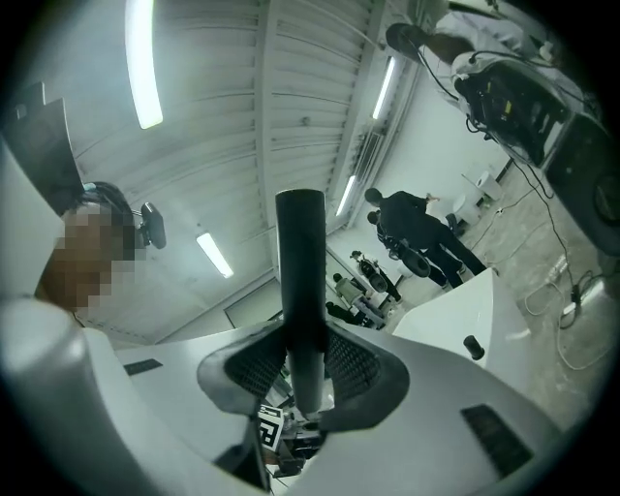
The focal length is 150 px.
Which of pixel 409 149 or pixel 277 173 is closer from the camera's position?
pixel 277 173

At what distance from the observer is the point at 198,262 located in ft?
6.818

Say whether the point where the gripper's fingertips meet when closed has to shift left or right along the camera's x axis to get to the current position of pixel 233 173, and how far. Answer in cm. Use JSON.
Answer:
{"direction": "left", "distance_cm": 89.9}

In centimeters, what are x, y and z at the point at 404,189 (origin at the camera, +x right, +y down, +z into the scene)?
(242.2, -153.3, 310.0)

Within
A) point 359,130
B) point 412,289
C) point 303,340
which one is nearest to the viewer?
point 303,340

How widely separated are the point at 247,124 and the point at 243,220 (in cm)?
138.1

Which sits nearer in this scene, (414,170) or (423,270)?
(423,270)

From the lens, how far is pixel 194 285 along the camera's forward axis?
231.7 cm

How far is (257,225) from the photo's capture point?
98.95 inches

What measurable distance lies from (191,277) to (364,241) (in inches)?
183.93

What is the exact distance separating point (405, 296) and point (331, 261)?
2195mm

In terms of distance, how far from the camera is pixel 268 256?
348.4 centimetres

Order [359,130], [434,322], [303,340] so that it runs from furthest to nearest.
[359,130] > [434,322] > [303,340]

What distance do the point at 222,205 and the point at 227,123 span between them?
102.4 centimetres

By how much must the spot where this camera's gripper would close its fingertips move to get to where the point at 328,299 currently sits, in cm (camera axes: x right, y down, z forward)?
(57.5, 122.7, 359.1)

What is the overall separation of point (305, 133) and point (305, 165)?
0.539 meters

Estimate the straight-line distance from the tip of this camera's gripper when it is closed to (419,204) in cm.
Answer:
159.1

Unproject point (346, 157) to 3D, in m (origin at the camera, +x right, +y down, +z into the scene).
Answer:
(0.754, -1.800, 2.490)

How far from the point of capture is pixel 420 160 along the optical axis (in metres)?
2.447

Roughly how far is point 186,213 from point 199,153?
734 millimetres

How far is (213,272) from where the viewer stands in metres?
2.491

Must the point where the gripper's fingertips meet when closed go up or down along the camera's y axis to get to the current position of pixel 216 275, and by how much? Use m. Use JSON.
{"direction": "down", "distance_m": 0.433}

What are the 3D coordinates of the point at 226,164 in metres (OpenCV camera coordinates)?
(-0.939, -1.009, 1.431)

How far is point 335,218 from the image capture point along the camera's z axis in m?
4.221

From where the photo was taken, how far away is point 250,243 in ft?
8.902

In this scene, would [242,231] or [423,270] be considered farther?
[242,231]

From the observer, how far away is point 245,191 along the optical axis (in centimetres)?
188.2
